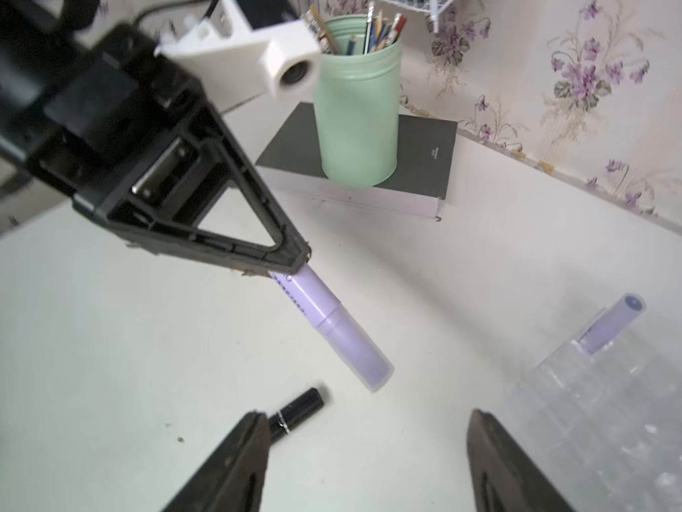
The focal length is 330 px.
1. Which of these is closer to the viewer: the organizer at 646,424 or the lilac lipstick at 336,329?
The lilac lipstick is nearer the lens.
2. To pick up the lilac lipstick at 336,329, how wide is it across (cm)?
The lilac lipstick at 336,329: about 1.6 centimeters.
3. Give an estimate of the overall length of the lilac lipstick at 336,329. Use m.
That's around 0.064 meters.
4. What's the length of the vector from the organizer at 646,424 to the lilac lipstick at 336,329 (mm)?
Around 333 millimeters.
